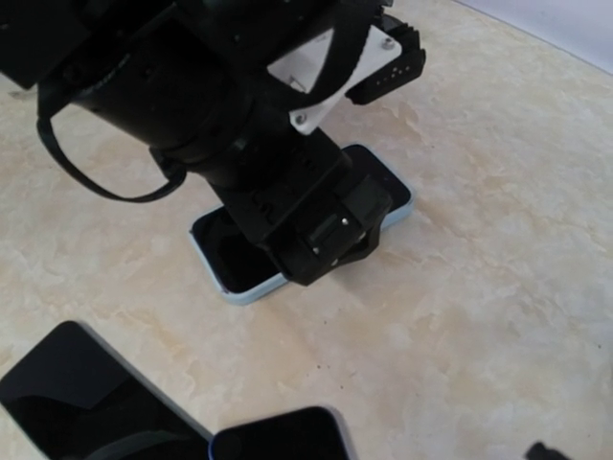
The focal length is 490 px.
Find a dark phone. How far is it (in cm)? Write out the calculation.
Location: (307, 433)
Edges: (218, 433), (340, 433)
Size in pixels = 340 - 218 = 122 px
Real size ≈ 6.5 cm
Depth = focal length × real size / size in pixels = 490 × 6.5 / 122 = 26.1 cm
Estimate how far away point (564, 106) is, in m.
0.41
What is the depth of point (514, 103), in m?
0.41
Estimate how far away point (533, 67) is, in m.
0.44
